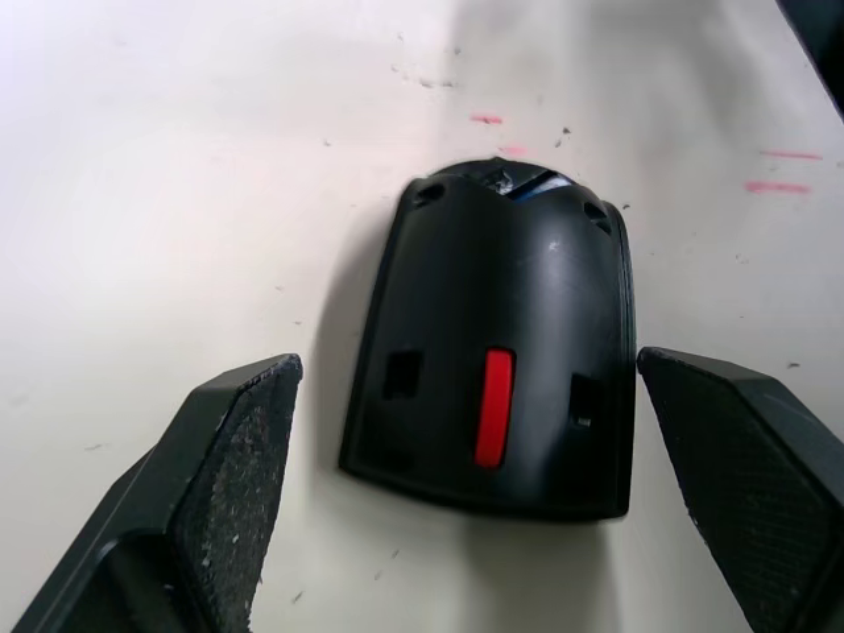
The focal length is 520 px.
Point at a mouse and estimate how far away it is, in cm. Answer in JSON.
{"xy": [491, 401], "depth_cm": 9.8}
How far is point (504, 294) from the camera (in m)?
0.11
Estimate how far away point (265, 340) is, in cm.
13.6
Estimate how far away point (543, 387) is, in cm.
10.1
